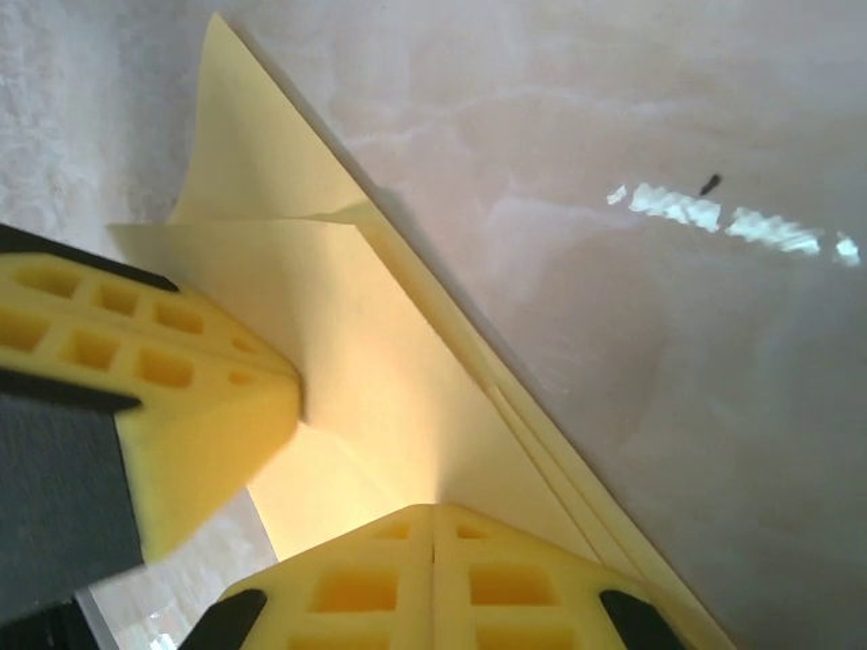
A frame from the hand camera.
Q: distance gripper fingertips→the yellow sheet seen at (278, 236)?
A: 2.7 in
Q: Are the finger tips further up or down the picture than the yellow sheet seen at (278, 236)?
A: down
